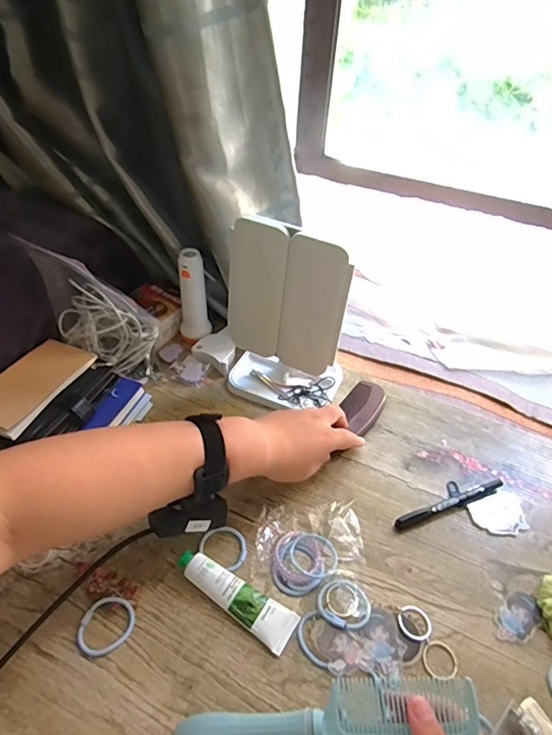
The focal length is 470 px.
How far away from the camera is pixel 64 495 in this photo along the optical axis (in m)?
0.32

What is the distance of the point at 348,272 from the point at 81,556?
1.286 ft

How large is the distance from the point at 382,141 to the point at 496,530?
102.9 centimetres

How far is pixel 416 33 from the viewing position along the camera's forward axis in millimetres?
1030

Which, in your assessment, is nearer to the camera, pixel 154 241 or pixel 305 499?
pixel 305 499

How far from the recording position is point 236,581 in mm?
441

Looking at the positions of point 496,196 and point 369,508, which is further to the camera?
point 496,196

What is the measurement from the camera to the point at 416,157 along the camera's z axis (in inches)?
48.10

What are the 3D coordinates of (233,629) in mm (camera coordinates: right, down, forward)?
(-39, 237, 428)

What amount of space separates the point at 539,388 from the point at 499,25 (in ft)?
2.53

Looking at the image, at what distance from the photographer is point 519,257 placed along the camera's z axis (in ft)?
3.90

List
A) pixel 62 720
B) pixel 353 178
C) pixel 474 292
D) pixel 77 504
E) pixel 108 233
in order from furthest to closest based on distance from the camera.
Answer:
1. pixel 353 178
2. pixel 474 292
3. pixel 108 233
4. pixel 62 720
5. pixel 77 504

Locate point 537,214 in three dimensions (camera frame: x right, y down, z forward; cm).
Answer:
(62.1, -36.3, 112.0)

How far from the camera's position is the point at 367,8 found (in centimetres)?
100.8

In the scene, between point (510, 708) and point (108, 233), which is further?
point (108, 233)

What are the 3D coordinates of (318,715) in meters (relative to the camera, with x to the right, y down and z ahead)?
(0.031, 0.255, 0.347)

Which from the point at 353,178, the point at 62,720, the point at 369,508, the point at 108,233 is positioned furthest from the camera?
the point at 353,178

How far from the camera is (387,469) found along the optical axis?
56.3 centimetres

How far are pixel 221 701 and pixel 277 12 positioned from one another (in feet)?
4.26

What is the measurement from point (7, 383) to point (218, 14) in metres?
0.43

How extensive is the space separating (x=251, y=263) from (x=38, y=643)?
416 millimetres

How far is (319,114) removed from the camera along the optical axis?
1.18 metres

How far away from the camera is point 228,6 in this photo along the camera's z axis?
44.0 centimetres
